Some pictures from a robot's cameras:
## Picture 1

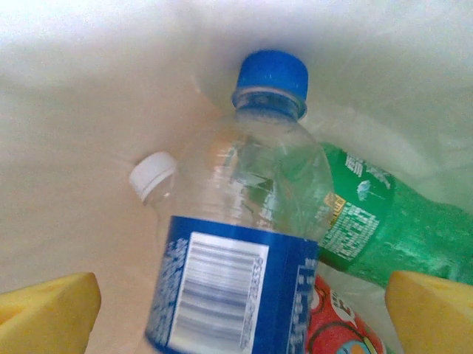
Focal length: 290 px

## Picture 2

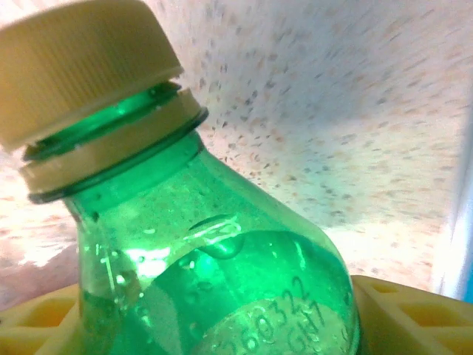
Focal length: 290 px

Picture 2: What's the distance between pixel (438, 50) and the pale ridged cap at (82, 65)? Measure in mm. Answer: Just about 145 millimeters.
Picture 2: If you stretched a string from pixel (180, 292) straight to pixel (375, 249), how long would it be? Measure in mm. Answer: My estimate is 138 millimeters.
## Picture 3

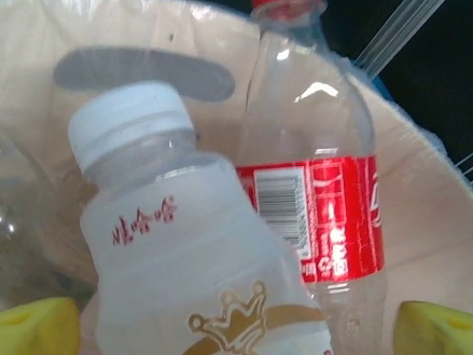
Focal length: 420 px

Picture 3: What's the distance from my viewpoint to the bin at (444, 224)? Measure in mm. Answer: Estimated at 205 millimeters.
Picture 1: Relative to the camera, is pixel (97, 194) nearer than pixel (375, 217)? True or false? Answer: false
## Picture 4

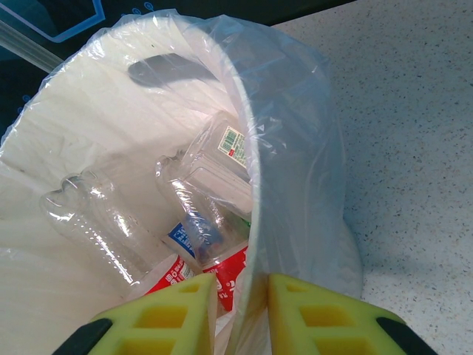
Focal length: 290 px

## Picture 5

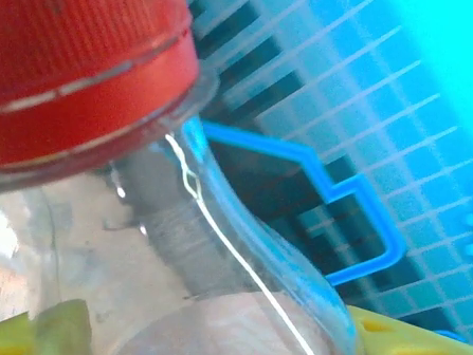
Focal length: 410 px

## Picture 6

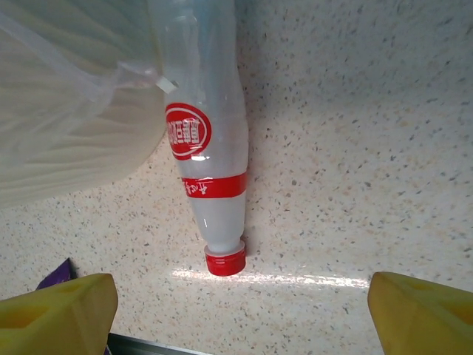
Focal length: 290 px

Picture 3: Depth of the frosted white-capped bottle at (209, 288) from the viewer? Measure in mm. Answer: 108 millimeters or so.
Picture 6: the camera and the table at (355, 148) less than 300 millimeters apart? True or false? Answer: true
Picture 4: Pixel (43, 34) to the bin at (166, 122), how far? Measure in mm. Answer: Roughly 685 millimeters.
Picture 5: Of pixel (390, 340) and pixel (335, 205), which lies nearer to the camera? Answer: It looks like pixel (390, 340) is nearer.
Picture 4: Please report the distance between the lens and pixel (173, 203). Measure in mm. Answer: 286 millimeters.
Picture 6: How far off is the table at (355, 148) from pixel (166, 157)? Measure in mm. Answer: Roughly 148 millimeters in a straight line.
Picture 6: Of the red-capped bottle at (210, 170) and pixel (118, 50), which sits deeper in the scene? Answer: The red-capped bottle at (210, 170) sits farther back.
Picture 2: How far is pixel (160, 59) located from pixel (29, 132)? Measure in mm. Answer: The distance is about 29 millimeters.
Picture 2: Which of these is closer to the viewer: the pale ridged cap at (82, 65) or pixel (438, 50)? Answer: The pale ridged cap at (82, 65) is nearer.
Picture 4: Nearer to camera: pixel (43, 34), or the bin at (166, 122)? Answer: The bin at (166, 122) is closer to the camera.
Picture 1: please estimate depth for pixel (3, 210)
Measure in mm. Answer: 198 millimeters or so.
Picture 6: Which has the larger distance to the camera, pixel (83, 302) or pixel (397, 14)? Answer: Pixel (397, 14) is the more distant one.
